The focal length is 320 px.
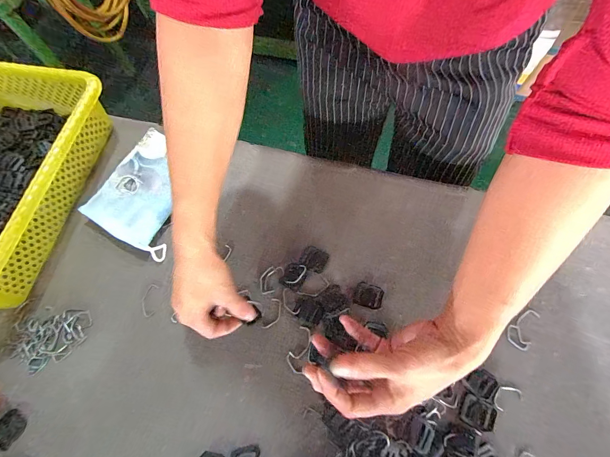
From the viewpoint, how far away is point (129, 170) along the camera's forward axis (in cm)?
45.4

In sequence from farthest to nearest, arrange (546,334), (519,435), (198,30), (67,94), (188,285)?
(67,94), (546,334), (519,435), (188,285), (198,30)

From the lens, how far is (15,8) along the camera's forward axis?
0.870 metres

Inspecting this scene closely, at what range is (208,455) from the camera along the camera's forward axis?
1.162ft

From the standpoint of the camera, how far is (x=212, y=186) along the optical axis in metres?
0.309

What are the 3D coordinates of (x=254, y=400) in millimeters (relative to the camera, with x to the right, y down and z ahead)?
(-58, 199, 375)

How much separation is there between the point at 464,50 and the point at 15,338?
643 millimetres

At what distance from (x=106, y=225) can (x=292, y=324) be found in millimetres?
275

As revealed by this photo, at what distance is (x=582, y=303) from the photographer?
416 millimetres

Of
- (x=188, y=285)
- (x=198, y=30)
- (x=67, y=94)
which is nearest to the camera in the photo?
(x=198, y=30)

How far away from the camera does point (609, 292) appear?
1.365 feet

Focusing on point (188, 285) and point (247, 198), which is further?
point (247, 198)

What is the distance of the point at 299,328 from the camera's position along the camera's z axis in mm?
398

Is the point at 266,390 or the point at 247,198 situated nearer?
the point at 266,390

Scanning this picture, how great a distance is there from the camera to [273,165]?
1.578ft

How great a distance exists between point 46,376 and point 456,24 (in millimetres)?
607

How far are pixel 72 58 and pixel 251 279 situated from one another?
1.202 metres

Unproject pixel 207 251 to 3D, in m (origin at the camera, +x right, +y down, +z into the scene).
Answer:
(-0.094, 0.022, 0.308)

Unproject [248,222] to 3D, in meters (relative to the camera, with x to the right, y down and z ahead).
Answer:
(-0.080, -0.009, 0.453)

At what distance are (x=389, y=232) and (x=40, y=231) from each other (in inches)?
18.40

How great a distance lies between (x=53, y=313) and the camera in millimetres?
411

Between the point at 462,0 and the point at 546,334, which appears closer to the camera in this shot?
the point at 462,0

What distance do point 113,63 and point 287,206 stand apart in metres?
1.272
